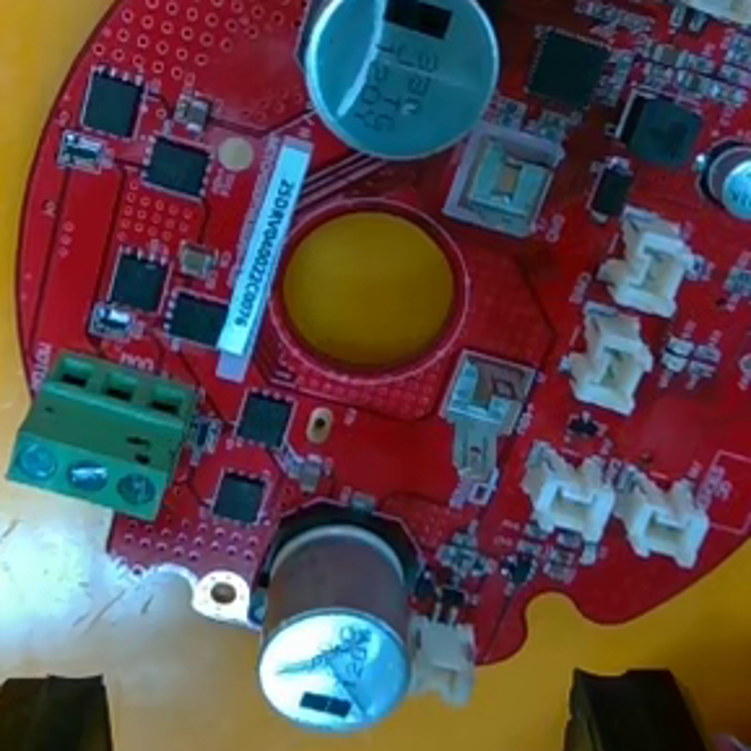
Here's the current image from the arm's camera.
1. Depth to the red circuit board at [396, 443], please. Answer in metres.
about 0.115 m
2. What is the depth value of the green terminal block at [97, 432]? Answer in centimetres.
about 10.2 cm
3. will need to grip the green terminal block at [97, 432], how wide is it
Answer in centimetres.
about 1.5 cm
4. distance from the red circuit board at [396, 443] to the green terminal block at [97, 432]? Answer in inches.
about 1.3 in
